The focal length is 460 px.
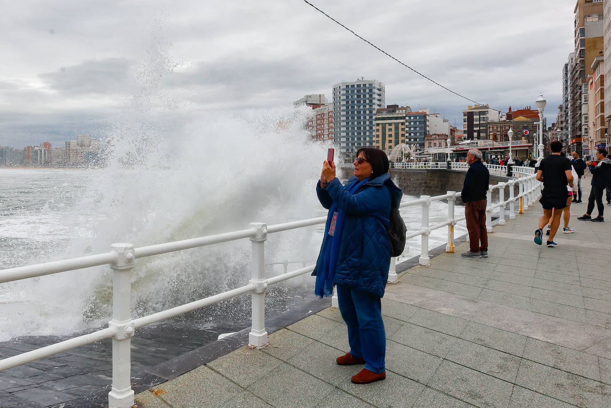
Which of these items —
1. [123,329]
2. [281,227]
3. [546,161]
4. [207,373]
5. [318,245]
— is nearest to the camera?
[123,329]

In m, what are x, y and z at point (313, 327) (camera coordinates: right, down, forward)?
(0.07, 1.09, 4.04)

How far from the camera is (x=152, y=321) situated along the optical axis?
9.15ft

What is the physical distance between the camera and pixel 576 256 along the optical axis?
7344 millimetres

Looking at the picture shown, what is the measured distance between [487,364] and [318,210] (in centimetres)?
2765

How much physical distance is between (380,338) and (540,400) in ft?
3.37

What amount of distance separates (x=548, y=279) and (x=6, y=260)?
16595mm

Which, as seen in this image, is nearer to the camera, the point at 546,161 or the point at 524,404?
the point at 524,404

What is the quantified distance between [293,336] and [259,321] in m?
0.40

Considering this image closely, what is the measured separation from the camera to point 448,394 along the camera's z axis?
288 centimetres

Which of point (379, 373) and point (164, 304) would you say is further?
point (164, 304)

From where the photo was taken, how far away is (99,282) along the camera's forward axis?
29.8ft

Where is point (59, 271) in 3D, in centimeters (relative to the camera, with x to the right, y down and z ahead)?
(-126, 35, 235)

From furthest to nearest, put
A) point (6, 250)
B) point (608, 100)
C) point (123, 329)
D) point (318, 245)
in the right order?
point (608, 100)
point (6, 250)
point (318, 245)
point (123, 329)

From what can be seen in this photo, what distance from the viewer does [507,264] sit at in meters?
6.71

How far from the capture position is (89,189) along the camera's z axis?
529 inches

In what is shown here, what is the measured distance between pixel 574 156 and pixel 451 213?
406 inches

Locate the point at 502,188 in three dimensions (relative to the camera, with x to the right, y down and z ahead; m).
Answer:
(4.46, -0.36, 10.35)

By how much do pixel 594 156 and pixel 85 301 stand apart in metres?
68.5

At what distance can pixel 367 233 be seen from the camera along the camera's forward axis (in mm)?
2855

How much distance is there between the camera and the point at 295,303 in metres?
7.97

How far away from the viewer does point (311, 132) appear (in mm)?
15781

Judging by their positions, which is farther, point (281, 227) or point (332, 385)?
point (281, 227)
